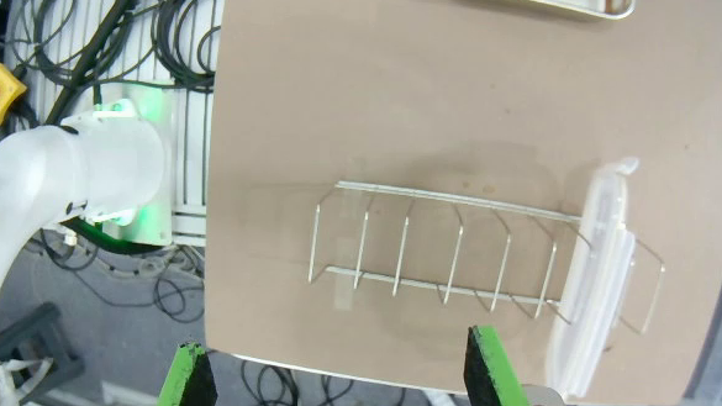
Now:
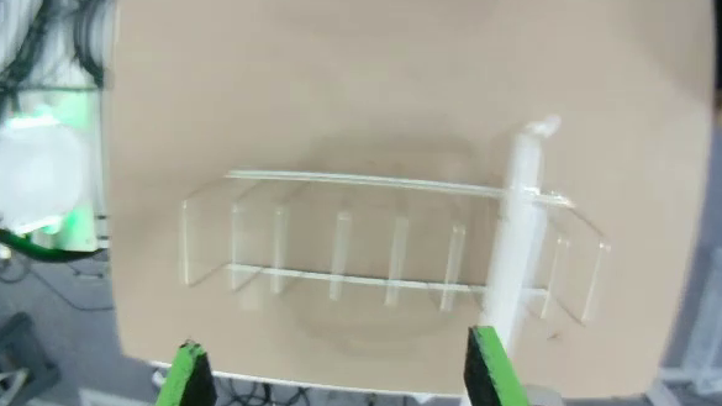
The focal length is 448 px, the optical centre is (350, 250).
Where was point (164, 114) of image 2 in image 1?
[276, 120]
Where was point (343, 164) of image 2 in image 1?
[443, 183]
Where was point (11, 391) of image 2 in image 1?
[35, 379]
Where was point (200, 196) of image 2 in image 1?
[306, 201]
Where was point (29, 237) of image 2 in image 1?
[99, 226]
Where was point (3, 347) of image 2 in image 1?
[28, 335]
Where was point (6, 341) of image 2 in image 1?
[32, 329]
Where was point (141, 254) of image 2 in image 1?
[237, 251]
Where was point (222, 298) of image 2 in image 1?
[316, 297]
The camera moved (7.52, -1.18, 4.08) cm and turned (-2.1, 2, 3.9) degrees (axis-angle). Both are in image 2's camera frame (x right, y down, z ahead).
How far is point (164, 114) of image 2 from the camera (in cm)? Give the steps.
In image 1: (276, 120)
Lens distortion: too large to triangulate
Estimated depth ≈ 37.8 cm
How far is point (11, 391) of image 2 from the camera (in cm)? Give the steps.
In image 1: (35, 379)
Lens distortion: too large to triangulate
Estimated depth ≈ 130.7 cm
